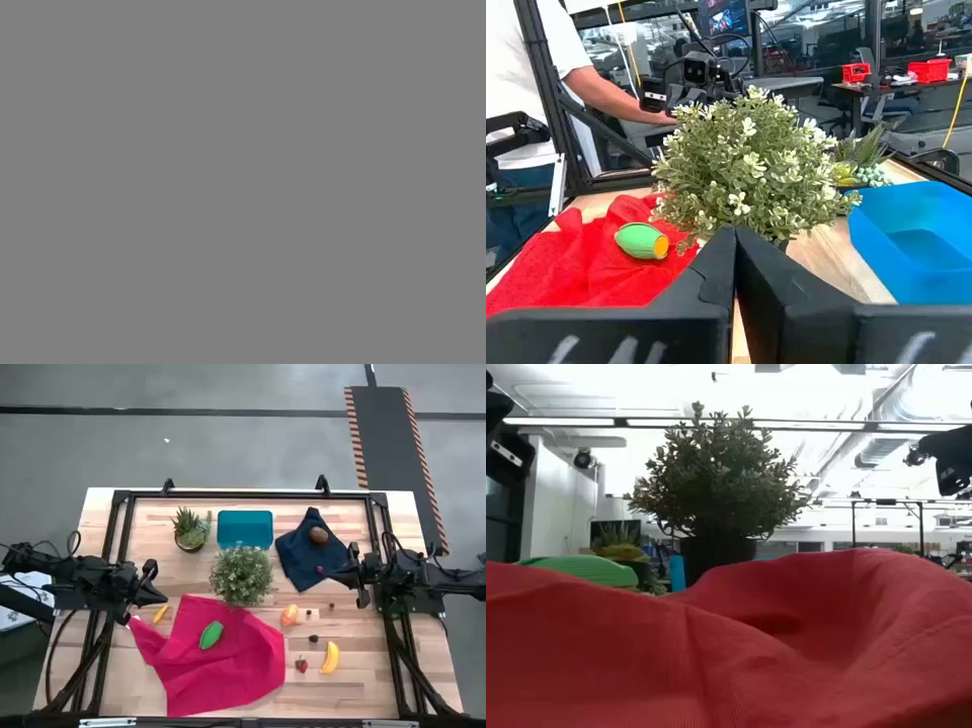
Does the teal tupperware at pixel (x=933, y=238) appear on the right-hand side relative to the gripper?
1. No
2. Yes
2. Yes
What's the remaining forward stroke to the teal tupperware at pixel (x=933, y=238)?
1. 26.3 centimeters
2. 15.1 centimeters
3. 45.6 centimeters
4. 8.7 centimeters
1. 26.3 centimeters
